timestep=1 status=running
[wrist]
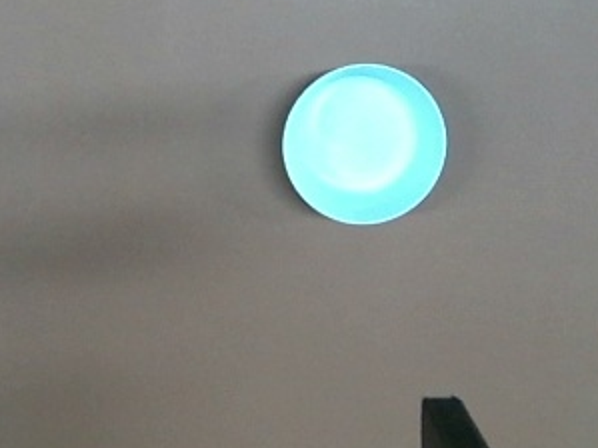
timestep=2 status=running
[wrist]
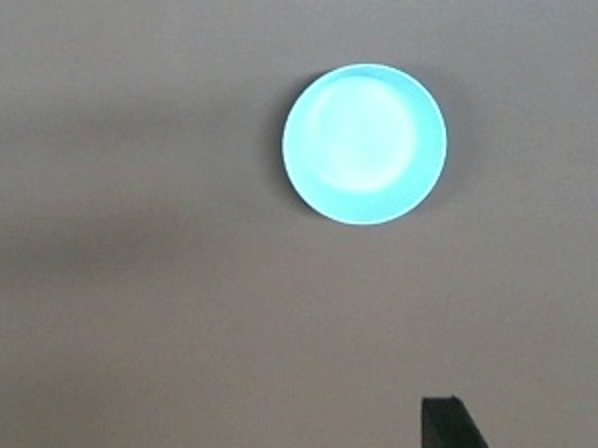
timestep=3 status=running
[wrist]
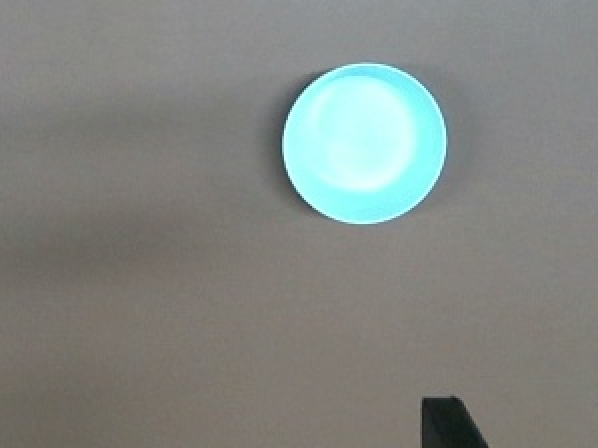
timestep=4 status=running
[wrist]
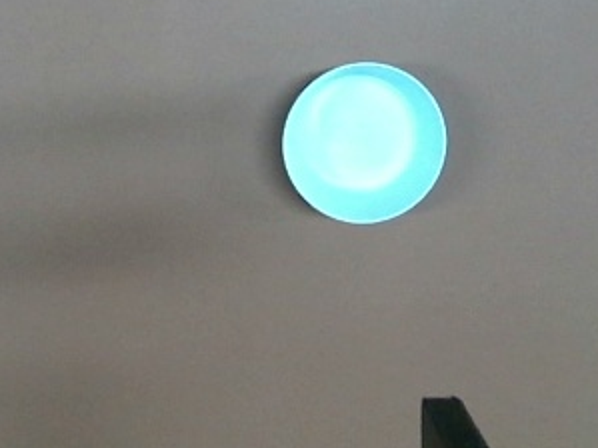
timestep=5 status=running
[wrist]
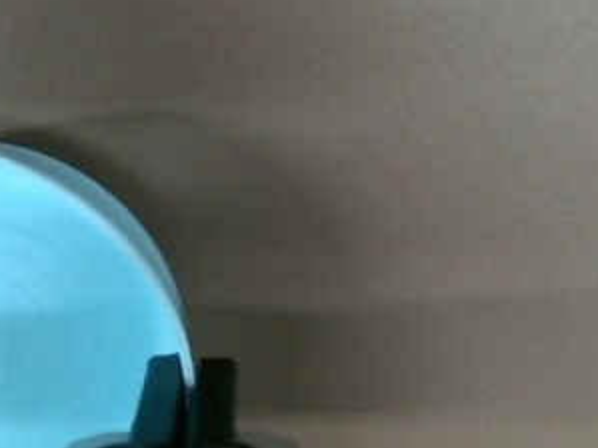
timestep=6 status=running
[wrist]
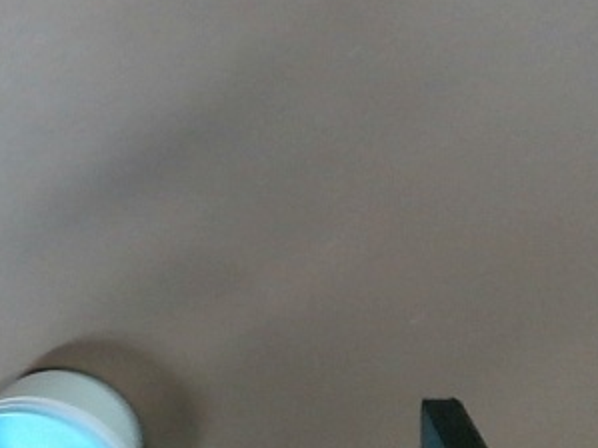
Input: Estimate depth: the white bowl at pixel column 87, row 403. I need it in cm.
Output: 44.9
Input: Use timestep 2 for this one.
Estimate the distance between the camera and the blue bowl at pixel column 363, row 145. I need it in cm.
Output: 60.8
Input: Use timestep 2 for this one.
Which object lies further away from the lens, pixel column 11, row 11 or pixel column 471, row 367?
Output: pixel column 471, row 367
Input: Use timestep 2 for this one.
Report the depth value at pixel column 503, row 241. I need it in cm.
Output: 64.4
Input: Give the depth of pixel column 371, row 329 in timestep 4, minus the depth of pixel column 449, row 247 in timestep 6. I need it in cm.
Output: 21.2
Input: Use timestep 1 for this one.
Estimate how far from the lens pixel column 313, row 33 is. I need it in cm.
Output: 59.0
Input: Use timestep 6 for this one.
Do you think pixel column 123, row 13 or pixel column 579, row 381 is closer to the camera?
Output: pixel column 123, row 13
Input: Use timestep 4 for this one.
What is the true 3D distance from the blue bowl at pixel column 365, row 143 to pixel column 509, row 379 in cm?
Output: 23.9
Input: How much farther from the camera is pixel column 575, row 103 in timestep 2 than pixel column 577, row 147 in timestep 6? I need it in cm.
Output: 19.7
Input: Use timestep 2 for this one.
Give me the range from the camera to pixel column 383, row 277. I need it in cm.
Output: 64.9
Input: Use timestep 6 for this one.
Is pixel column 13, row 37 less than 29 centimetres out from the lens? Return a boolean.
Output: false
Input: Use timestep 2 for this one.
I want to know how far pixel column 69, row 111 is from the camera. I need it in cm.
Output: 59.8
